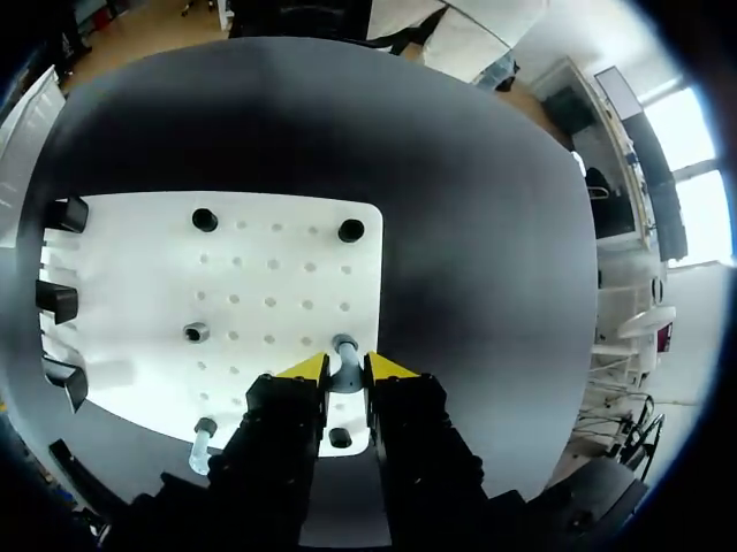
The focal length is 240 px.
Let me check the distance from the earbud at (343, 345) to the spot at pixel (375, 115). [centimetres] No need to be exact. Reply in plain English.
The actual distance between the earbud at (343, 345) and the spot at pixel (375, 115) is close to 16 cm.
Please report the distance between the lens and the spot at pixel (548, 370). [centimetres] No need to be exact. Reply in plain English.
The camera sees the spot at pixel (548, 370) at a depth of 18 cm.
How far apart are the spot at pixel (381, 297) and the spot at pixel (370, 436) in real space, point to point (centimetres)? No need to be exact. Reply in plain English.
Measured point to point, the spot at pixel (381, 297) and the spot at pixel (370, 436) are 9 cm apart.
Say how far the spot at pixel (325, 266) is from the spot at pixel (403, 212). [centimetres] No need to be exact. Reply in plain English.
Going straight from the spot at pixel (325, 266) to the spot at pixel (403, 212) covers 6 cm.
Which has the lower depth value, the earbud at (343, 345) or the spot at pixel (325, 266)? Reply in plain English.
Looking at the earbud at (343, 345) and the spot at pixel (325, 266), the camera sits closer to the earbud at (343, 345).
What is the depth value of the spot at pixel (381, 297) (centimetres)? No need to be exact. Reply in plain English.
The range from the camera to the spot at pixel (381, 297) is 14 cm.
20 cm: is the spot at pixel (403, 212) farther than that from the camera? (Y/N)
N
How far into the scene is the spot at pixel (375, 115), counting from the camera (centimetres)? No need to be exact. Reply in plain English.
Relative to the camera, the spot at pixel (375, 115) sits at a depth of 16 cm.
